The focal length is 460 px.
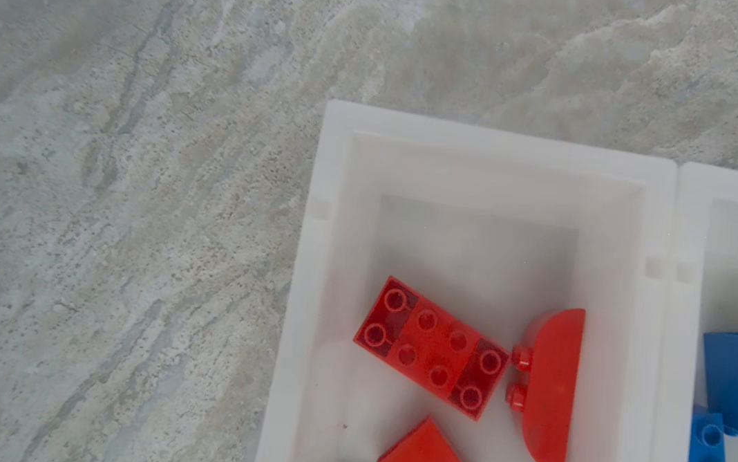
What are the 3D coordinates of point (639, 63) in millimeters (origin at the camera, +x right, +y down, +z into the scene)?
(142, -82, 225)

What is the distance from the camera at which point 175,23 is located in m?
0.270

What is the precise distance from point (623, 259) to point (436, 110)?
12.4 cm

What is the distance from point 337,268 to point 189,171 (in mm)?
121

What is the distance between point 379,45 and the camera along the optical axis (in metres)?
0.250

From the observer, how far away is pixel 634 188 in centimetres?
14.5

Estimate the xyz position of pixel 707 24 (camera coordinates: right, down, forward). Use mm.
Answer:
(180, -103, 222)

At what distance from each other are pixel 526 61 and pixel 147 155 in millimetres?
197

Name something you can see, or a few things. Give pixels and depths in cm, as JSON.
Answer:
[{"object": "red-holding bin", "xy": [479, 135], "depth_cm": 15.2}]

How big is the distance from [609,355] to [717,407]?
0.287 feet

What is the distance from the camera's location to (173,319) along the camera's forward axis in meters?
0.244

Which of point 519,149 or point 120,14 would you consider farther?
point 120,14

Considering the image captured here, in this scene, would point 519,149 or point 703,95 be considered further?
point 703,95

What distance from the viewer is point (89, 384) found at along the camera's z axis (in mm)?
246

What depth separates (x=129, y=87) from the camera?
0.268 metres

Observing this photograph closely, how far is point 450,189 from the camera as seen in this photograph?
0.657 feet

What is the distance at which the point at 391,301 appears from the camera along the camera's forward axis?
20.9 cm

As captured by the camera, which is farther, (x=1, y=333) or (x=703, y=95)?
(x=1, y=333)
